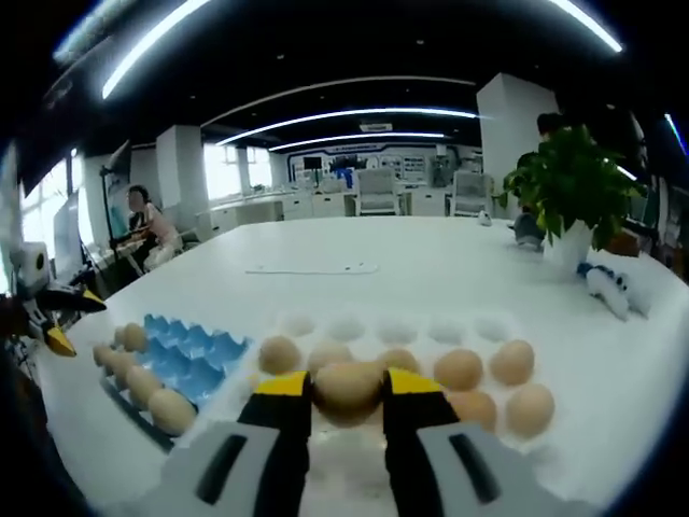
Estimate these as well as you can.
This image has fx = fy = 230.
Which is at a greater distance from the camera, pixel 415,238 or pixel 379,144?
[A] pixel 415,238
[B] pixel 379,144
[B] pixel 379,144
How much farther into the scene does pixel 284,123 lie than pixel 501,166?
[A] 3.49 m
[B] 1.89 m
[B] 1.89 m
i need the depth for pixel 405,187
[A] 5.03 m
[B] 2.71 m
[B] 2.71 m
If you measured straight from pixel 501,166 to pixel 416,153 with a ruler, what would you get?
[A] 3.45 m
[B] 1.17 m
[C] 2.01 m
[A] 3.45 m
